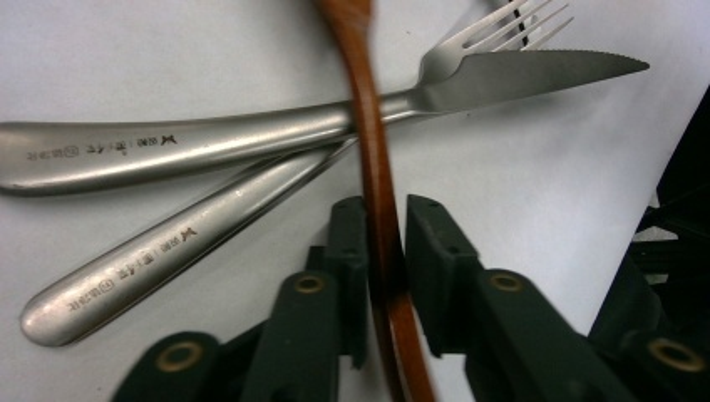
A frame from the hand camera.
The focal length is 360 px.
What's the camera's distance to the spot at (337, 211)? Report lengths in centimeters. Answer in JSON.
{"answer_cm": 9.1}
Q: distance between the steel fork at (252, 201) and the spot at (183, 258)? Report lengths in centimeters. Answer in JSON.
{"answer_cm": 2.3}
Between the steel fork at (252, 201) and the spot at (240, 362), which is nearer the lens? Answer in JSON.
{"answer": "spot at (240, 362)"}
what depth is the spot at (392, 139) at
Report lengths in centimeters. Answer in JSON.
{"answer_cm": 12.7}
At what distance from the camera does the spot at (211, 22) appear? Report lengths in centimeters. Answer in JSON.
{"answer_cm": 10.7}
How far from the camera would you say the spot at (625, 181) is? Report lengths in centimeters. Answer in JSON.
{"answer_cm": 18.4}
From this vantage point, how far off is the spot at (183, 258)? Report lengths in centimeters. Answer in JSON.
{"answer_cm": 9.1}
